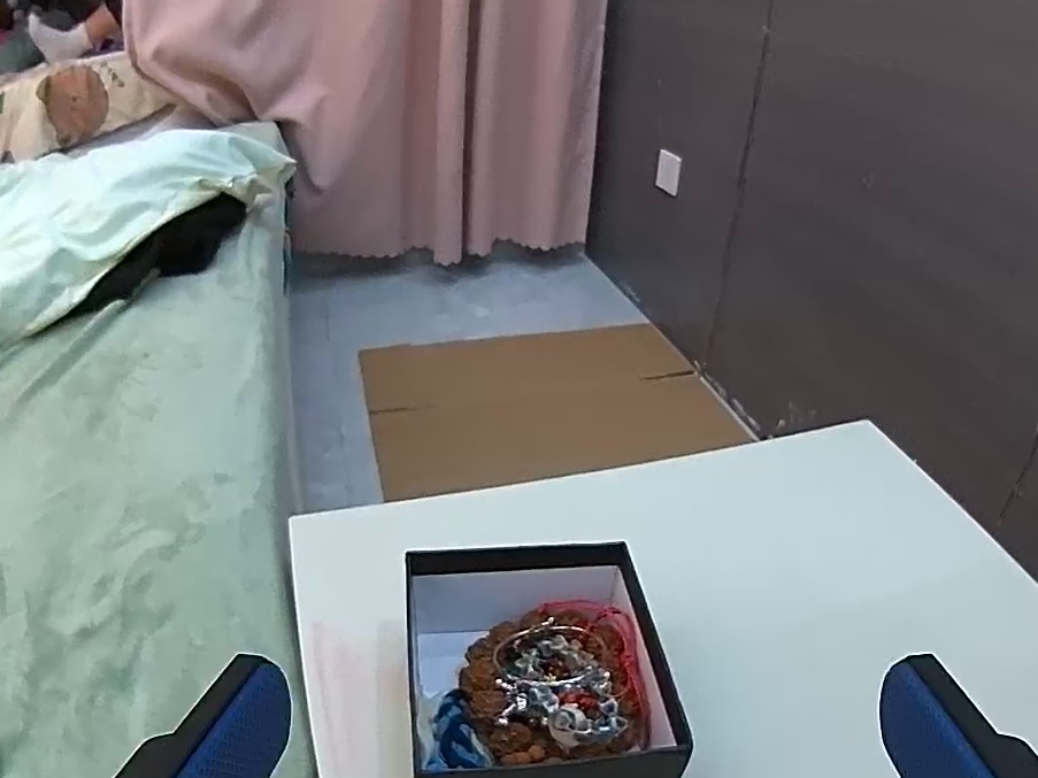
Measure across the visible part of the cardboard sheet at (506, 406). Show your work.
Real size: about 67.4 cm
Opposite edges: (371, 427), (699, 378)
Size in pixels = sqrt((699 - 371)^2 + (427 - 378)^2) = 332 px
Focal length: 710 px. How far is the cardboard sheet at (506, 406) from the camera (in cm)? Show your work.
Distance = focal length * real size / size in pixels = 710 * 67.4 / 332 = 144.1 cm
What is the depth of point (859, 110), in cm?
91.5
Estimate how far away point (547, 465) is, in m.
1.200
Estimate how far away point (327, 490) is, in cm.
110.0
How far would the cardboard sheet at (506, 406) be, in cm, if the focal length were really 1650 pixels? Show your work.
Distance = focal length * real size / size in pixels = 1650 * 67.4 / 332 = 335.0 cm
